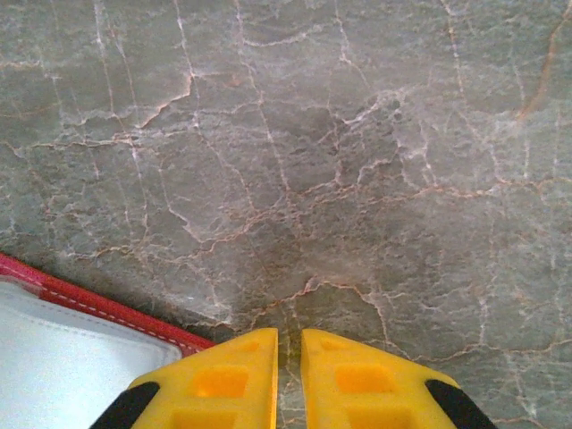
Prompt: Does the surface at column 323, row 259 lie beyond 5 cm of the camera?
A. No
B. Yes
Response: B.

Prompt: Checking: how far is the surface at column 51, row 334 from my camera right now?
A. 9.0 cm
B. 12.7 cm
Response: A.

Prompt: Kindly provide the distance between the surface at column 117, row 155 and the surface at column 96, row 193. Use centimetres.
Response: 1.2 cm

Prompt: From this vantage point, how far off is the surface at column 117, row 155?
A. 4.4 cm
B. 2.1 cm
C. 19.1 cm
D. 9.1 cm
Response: D.

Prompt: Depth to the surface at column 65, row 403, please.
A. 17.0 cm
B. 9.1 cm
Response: B.

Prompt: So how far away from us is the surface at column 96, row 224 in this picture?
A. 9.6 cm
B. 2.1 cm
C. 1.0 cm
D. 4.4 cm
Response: A.

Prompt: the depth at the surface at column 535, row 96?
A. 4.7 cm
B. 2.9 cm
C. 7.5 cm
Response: C.

